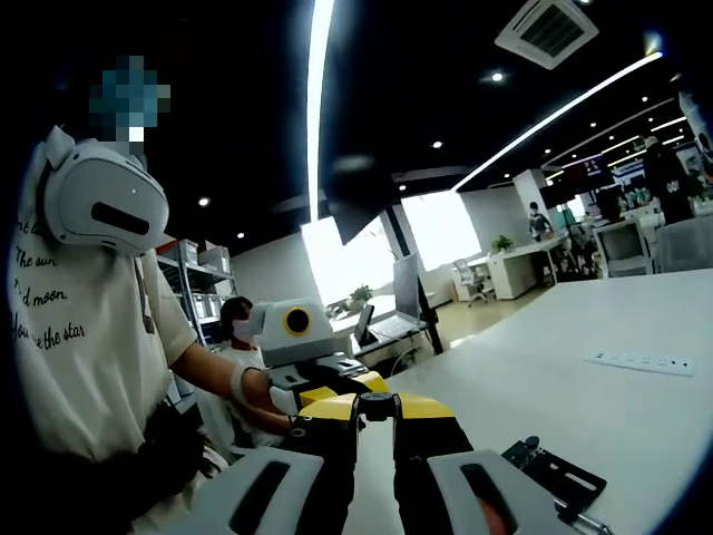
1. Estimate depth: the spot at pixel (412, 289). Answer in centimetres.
It's roughly 84.6 cm from the lens.
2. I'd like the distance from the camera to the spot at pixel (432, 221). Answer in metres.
Depth: 5.069 m.
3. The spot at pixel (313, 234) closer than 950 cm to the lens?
Yes.
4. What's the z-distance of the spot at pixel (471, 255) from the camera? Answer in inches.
The spot at pixel (471, 255) sits about 199.5 in away.
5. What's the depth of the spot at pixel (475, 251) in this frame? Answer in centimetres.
About 508.4 cm.
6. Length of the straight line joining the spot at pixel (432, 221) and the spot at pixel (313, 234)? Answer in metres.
I'd say 2.637 m.
